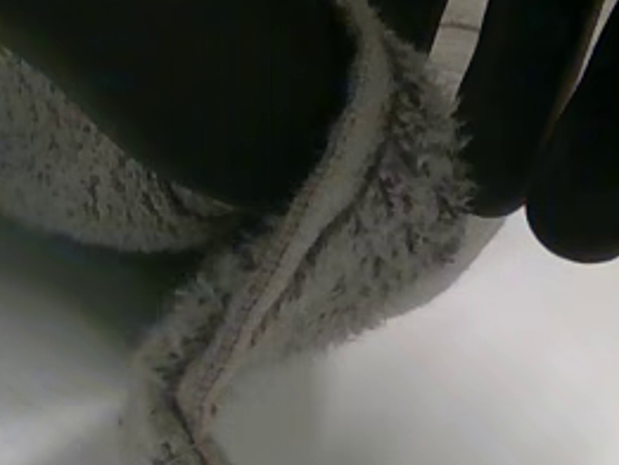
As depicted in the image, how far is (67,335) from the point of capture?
0.206 m

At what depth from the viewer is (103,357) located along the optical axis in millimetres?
205

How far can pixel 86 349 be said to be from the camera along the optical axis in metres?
0.205

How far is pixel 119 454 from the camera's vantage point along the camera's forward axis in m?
0.185

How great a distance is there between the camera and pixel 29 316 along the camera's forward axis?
0.206 m
